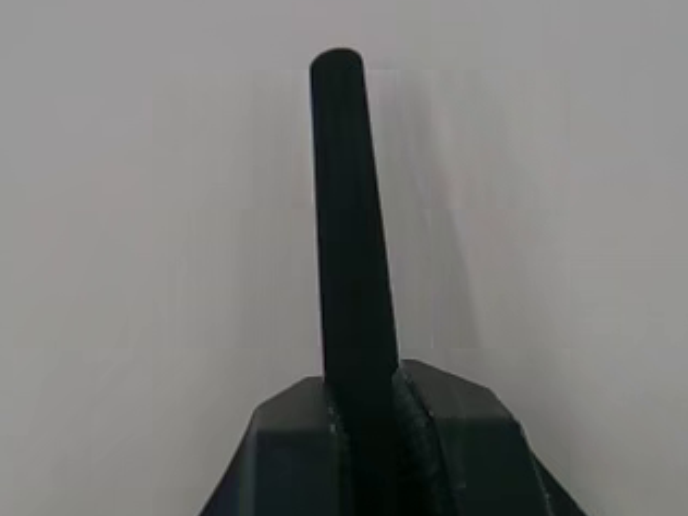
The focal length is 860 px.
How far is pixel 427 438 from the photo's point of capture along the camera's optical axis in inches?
2.93

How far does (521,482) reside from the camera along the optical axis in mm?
69

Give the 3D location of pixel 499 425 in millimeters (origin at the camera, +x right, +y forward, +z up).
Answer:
(13, 75, -15)

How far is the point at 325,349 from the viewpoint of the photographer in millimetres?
101

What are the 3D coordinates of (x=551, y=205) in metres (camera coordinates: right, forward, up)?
(0.034, 0.145, 0.008)

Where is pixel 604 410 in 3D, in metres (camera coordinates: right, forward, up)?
(0.035, 0.117, -0.021)

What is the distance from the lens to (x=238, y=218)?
0.15m

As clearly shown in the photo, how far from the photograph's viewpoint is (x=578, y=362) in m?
0.12

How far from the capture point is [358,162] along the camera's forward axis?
0.390ft

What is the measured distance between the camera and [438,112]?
165mm

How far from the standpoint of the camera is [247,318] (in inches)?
5.47

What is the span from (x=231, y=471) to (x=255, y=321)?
0.222ft

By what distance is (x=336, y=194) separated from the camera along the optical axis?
0.11 metres
